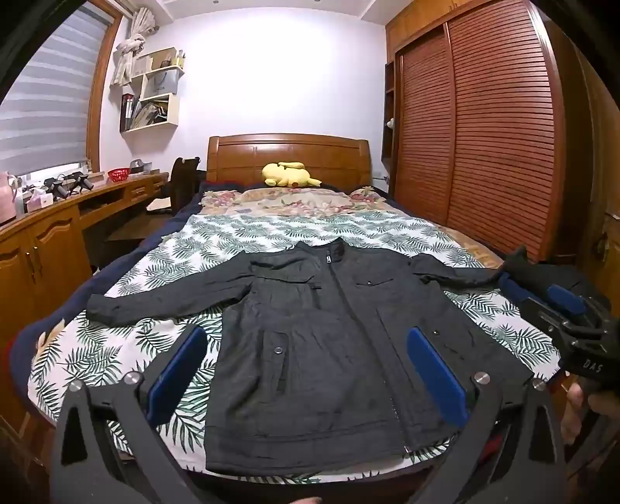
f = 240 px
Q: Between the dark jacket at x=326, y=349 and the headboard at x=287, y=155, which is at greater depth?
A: the headboard
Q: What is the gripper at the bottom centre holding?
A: Its jaws are open and it isn't holding anything.
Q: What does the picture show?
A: A dark zip-up jacket is spread out on a bed with a leaf-print cover in a bedroom, with blue-padded gripper jaws in the foreground.
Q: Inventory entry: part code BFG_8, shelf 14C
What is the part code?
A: The part code is BFG_8.
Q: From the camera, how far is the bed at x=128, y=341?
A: 31.0 centimeters
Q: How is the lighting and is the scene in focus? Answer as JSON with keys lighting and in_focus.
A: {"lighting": "bright", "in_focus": true}
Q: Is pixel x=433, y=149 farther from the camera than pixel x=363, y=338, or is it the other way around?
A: pixel x=433, y=149
